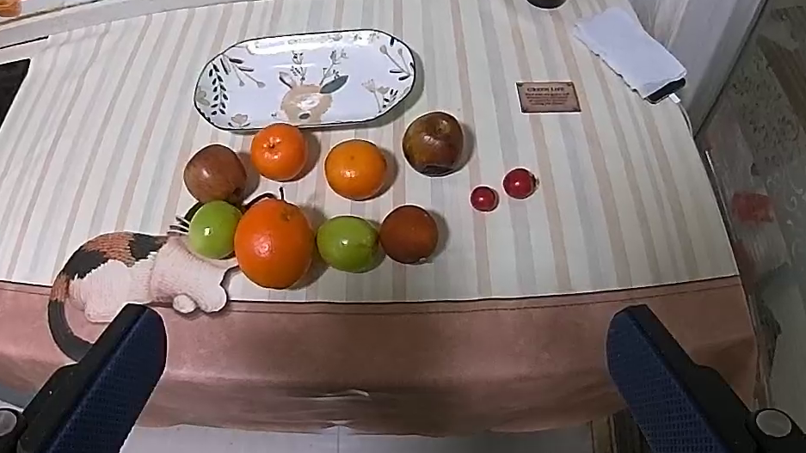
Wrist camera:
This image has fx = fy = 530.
With columns numbered from the right edge, is the column shift that would bring the white cloth @ <616, 36> to the centre negative or positive? -> positive
If the white cloth @ <616, 36> is the target, which direction of camera turn would correct the aim, right or left? -> right
